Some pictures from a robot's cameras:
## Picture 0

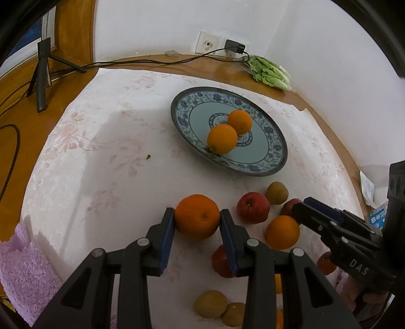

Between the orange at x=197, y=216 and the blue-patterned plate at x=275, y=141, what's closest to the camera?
The orange
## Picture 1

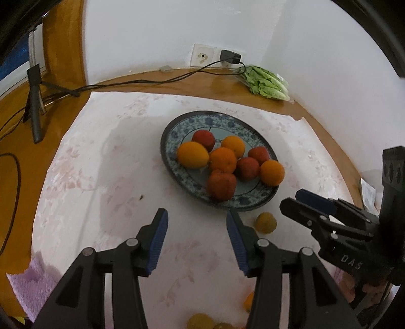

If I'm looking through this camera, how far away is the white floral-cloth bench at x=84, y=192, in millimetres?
Around 145 millimetres
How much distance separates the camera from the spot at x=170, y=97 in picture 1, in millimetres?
Around 298 millimetres
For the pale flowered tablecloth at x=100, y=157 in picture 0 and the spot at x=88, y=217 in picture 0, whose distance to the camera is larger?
The pale flowered tablecloth at x=100, y=157 in picture 0
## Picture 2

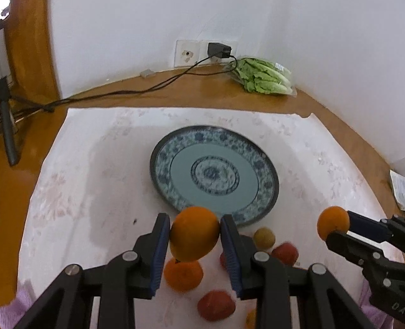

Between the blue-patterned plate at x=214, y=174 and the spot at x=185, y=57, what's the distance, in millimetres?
Around 424 millimetres
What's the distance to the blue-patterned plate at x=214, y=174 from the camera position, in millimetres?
Around 264 millimetres
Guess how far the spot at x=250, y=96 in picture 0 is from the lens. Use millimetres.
Around 314 millimetres
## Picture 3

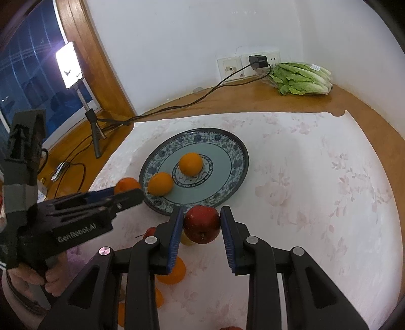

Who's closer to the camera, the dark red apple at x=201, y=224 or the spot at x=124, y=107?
The dark red apple at x=201, y=224
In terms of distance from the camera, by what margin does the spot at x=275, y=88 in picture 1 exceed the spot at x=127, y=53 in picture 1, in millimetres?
Around 126 millimetres
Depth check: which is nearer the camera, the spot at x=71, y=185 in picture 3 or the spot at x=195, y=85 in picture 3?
The spot at x=71, y=185 in picture 3
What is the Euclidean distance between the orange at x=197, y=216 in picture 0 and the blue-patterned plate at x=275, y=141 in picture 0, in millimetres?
Around 184 millimetres
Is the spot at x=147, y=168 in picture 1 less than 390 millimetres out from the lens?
Yes
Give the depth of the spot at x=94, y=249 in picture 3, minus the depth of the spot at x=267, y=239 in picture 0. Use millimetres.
60 millimetres
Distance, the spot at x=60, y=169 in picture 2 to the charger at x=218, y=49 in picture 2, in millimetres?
Around 526 millimetres
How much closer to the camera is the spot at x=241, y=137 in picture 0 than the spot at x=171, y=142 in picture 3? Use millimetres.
87 millimetres
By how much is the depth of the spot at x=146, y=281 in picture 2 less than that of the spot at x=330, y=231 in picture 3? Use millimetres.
62 millimetres
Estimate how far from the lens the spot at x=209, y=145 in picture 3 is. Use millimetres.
Around 274 millimetres
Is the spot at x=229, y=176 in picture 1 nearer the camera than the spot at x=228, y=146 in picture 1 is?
Yes
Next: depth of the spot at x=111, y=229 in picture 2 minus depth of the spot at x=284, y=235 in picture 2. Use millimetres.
Around -36 millimetres
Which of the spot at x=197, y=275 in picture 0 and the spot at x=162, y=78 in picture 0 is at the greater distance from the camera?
The spot at x=162, y=78 in picture 0
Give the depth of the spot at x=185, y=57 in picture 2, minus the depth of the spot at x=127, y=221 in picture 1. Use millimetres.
374 millimetres
